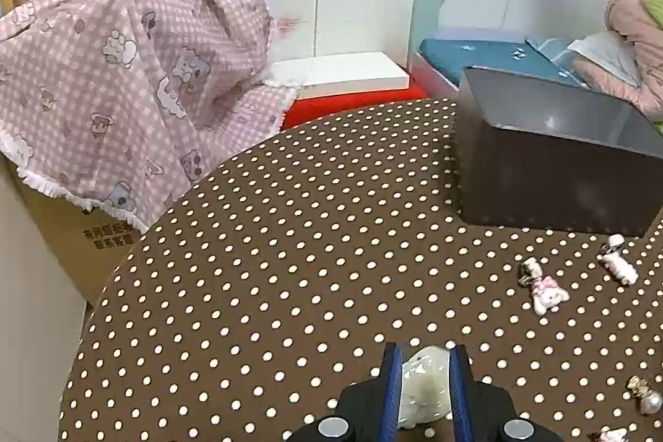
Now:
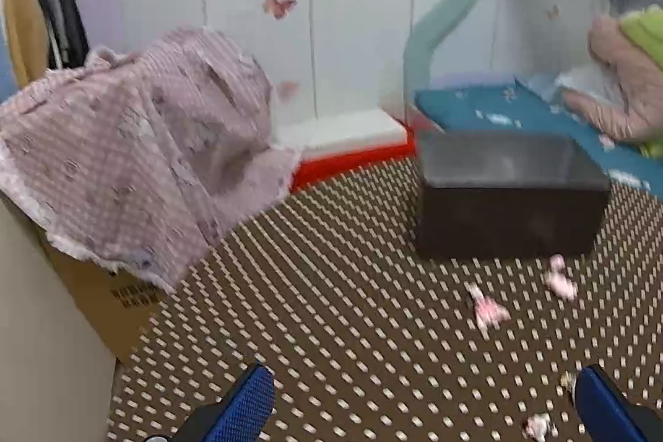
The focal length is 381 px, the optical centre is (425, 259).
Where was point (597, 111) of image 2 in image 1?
[609, 83]
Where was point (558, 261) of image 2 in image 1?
[615, 238]
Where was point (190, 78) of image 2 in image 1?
[186, 3]
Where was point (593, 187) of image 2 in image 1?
[662, 157]
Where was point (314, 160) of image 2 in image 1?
[309, 99]
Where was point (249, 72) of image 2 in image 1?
[250, 3]
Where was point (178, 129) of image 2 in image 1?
[168, 55]
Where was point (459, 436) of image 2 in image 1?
out of view
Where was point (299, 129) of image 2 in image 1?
[296, 67]
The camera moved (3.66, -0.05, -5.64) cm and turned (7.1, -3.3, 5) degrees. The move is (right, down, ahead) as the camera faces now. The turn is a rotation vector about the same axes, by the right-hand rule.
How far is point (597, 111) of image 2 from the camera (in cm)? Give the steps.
Same point in image 1: (609, 83)
Lens distortion: too large to triangulate
Depth: about 125.8 cm
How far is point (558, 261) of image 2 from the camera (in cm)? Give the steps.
Same point in image 1: (615, 238)
Lens distortion: too large to triangulate
Depth: about 27.5 cm
